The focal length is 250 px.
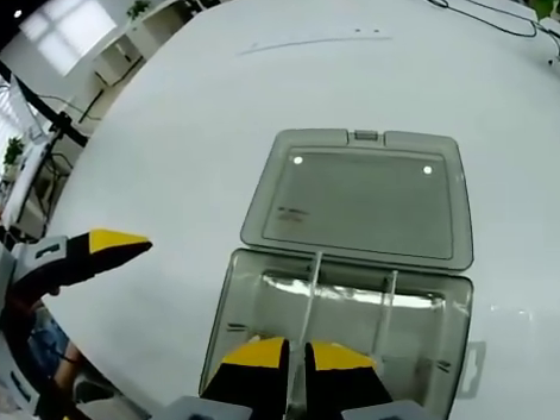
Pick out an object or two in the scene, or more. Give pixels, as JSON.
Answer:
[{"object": "clear divider", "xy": [308, 306]}]

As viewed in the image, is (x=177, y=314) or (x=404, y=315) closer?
(x=404, y=315)

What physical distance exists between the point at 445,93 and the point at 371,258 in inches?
9.24

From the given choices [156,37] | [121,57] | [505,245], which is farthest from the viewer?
[121,57]

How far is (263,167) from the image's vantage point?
26.0 cm

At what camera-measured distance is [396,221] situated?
0.544ft

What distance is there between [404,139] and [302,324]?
0.17 metres

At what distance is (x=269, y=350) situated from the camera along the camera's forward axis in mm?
91

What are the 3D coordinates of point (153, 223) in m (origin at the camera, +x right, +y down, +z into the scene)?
(-0.156, 0.014, 0.283)

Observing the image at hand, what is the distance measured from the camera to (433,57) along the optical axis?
0.27 metres

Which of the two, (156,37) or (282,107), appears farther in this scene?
(156,37)

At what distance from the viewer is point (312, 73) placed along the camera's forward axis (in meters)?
0.31

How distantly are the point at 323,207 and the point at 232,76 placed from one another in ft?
1.04

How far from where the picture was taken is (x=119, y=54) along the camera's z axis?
10.190 feet

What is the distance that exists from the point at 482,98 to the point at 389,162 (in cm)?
18.7

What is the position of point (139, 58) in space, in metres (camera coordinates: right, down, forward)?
(-2.623, -2.827, 3.510)

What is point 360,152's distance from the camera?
20.4cm

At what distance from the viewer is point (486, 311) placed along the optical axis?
0.13 meters
